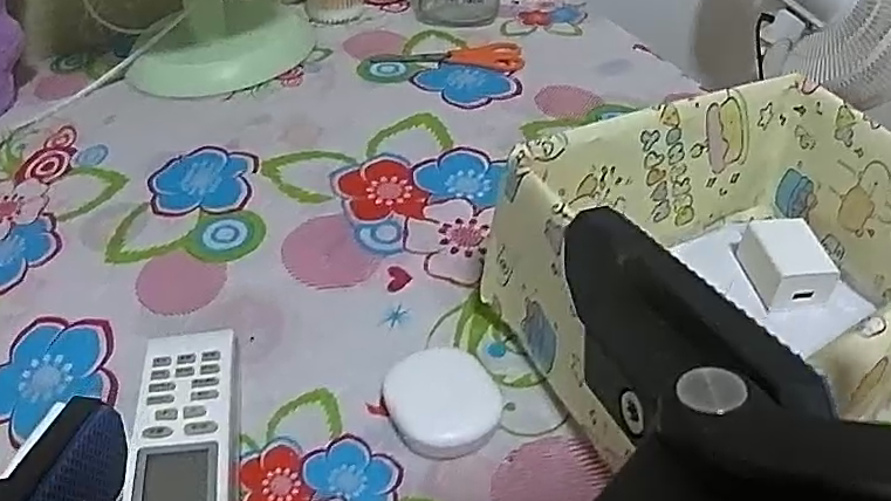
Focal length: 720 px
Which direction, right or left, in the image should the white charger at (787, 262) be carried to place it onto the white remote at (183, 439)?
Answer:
left
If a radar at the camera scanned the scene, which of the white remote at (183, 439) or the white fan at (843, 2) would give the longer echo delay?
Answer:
the white fan
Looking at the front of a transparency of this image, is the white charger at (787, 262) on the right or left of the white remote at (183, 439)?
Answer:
right
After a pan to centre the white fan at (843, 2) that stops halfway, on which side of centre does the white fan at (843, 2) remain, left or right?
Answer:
right
